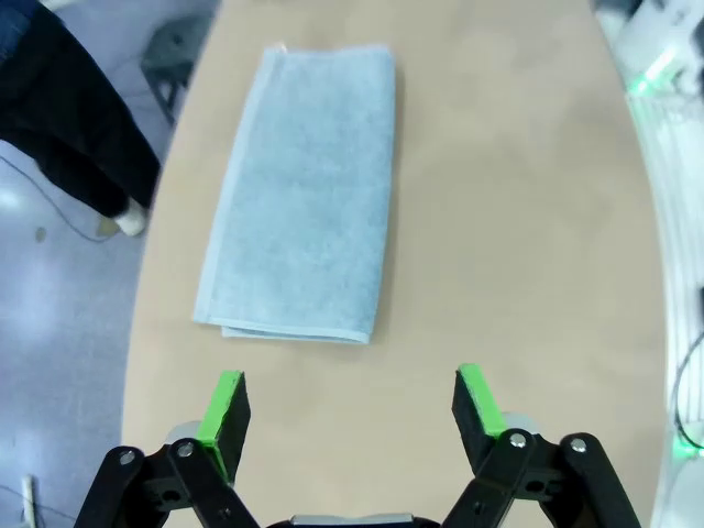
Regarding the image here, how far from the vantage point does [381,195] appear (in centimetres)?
39.1

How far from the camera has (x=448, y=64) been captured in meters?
0.445

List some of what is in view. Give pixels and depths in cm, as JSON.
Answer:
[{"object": "blue-grey towel", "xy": [303, 226], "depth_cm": 40.0}]

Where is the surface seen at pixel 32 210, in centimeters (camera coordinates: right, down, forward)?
(-155.2, -29.5, 149.0)

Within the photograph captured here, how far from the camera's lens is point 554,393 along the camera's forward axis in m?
0.343

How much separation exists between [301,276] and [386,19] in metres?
0.373

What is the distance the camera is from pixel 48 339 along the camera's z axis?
52.45 inches

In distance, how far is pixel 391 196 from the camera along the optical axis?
40.9cm

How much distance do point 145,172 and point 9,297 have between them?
1126mm

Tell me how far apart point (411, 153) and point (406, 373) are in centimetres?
23.0

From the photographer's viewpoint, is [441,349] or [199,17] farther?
[199,17]

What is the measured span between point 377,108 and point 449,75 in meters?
0.109

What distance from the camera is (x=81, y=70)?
27.43 inches

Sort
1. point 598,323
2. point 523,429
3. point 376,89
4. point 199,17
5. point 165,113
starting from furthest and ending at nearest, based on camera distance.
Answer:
point 165,113 → point 199,17 → point 376,89 → point 598,323 → point 523,429

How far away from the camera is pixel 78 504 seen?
115.3 centimetres

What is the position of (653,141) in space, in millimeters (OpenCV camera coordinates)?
(556, -238, 552)

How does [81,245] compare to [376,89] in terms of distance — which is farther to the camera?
[81,245]

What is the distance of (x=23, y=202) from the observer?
1.507 metres
